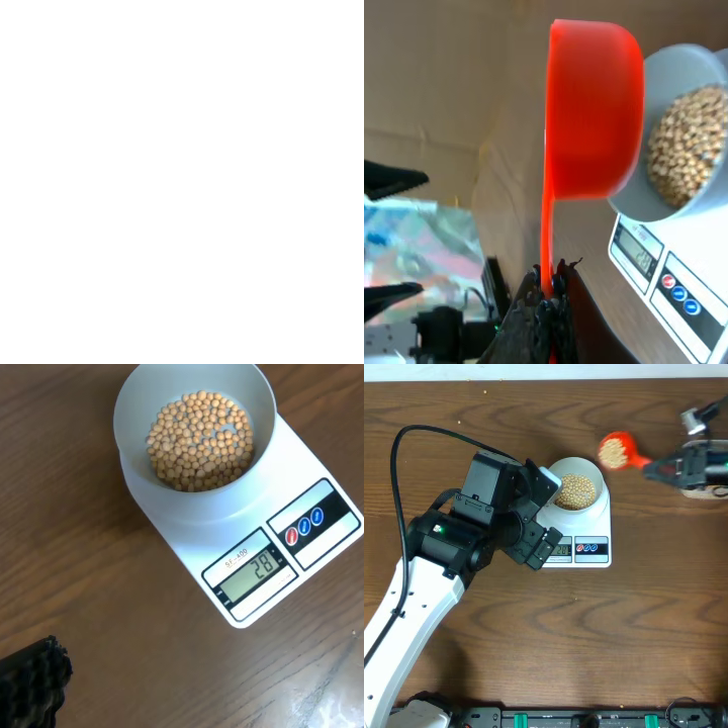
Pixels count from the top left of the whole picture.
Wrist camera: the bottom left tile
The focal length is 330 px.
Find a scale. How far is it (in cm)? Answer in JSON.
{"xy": [323, 540], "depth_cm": 28.8}
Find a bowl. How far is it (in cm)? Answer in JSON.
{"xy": [201, 445], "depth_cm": 27.1}
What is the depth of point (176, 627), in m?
0.299
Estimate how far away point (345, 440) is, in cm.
31.8
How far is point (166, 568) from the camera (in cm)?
30.7
